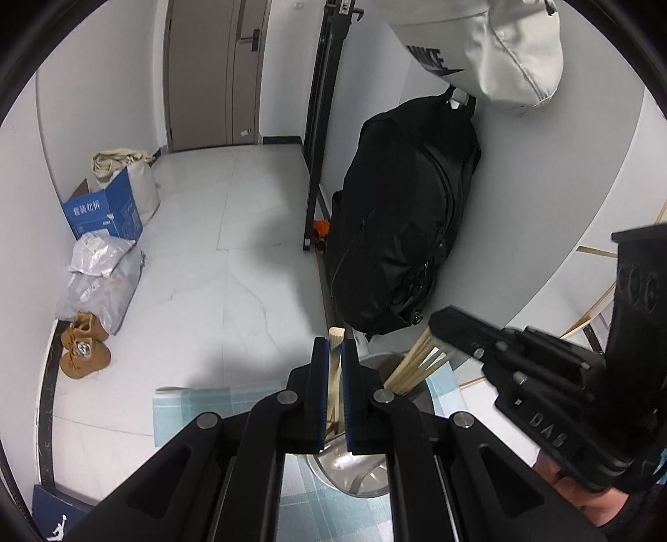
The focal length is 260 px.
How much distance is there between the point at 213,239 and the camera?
1.09 metres

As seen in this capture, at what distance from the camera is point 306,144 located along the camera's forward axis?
6.226ft

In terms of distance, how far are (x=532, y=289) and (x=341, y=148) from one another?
3.201 ft

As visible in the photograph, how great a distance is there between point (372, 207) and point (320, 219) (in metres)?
0.85

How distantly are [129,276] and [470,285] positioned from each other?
43.62 inches

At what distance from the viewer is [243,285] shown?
0.95m

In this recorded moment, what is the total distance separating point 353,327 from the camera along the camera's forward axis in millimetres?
541

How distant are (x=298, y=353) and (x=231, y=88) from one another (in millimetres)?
2079

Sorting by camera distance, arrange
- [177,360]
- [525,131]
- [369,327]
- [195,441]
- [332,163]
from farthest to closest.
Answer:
[332,163]
[177,360]
[369,327]
[525,131]
[195,441]

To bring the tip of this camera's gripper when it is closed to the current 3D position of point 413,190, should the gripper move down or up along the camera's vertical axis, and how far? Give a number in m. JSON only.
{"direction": "up", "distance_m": 0.157}

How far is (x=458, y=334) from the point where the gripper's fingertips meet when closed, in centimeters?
7.2

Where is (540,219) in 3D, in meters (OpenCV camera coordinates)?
(0.258, -0.081, 0.234)

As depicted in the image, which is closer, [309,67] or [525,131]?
[525,131]

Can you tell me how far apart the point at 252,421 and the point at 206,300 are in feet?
3.03

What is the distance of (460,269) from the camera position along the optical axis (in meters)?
0.41

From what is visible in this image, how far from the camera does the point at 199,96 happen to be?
1.48 m

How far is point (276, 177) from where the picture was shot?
5.109 ft

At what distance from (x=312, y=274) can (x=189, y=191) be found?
1025mm

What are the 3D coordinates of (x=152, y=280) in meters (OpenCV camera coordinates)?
(-0.753, -0.020, 0.883)

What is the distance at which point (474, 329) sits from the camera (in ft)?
0.41

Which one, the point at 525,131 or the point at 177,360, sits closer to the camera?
the point at 525,131

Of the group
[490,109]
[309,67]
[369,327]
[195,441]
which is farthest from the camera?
[309,67]

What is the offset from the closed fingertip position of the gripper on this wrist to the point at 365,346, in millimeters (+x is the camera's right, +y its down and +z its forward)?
(108, 167, 691)

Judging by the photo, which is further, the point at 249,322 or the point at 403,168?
the point at 249,322

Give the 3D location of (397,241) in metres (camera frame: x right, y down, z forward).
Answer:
(0.092, -0.062, 0.353)

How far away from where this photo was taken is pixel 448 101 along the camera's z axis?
0.30 meters

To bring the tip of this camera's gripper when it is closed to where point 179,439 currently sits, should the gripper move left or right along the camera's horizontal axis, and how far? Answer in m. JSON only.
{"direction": "left", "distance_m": 0.043}
